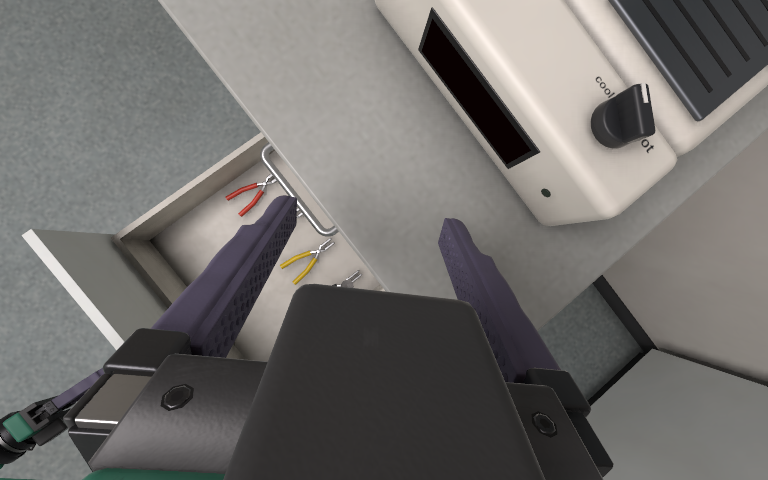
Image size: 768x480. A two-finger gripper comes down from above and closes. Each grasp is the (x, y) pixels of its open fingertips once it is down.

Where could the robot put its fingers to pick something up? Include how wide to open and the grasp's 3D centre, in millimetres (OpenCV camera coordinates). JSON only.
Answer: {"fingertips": [[560, 125], [661, 119]], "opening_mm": 58, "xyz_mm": [124, -64, 163]}

